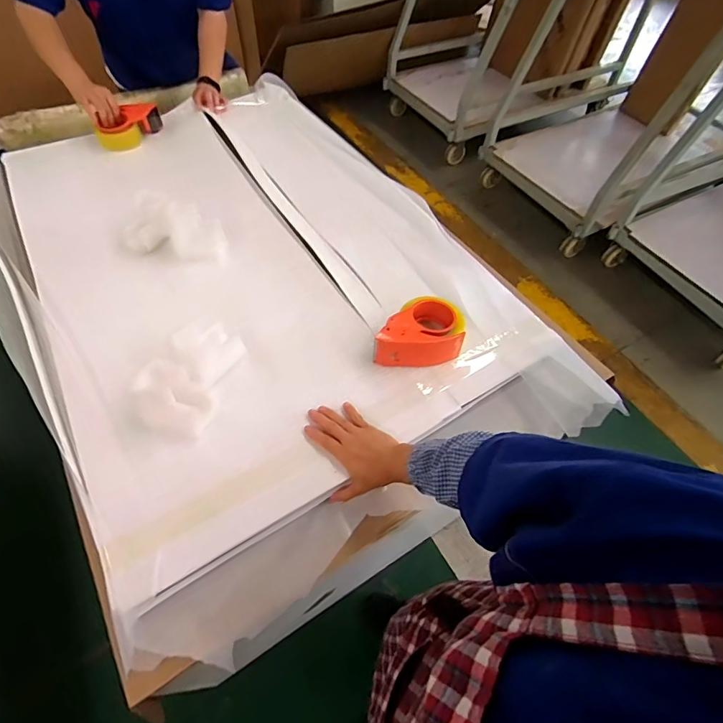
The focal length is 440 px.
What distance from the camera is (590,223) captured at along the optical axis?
2.143 meters

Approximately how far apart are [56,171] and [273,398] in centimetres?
86.4

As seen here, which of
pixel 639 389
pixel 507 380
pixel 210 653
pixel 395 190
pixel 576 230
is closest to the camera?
pixel 210 653

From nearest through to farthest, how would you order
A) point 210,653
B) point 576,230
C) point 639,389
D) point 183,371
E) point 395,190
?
point 210,653
point 183,371
point 395,190
point 639,389
point 576,230

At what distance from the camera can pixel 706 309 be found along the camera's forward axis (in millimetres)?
1953

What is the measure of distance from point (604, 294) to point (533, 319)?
1789 mm

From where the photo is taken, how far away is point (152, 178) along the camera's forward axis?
1.016 metres

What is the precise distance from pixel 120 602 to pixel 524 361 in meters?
0.691

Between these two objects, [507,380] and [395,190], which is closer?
[507,380]

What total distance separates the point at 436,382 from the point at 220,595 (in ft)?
1.430

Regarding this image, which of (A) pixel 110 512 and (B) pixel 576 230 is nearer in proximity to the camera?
(A) pixel 110 512

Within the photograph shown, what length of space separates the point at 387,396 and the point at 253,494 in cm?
25.1

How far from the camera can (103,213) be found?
955 mm

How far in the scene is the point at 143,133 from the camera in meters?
1.138

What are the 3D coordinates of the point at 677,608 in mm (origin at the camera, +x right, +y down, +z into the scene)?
(144, 112, 204)

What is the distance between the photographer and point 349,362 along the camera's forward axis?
2.450ft

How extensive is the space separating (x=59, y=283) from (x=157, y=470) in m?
0.465

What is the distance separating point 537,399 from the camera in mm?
741

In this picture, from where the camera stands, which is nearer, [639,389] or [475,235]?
[639,389]

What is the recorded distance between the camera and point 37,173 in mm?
1038

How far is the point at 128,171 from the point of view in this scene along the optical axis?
3.404 ft

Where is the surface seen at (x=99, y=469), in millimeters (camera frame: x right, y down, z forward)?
(-380, 156, 637)

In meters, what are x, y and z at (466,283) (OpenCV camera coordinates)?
(0.202, -0.150, 0.838)
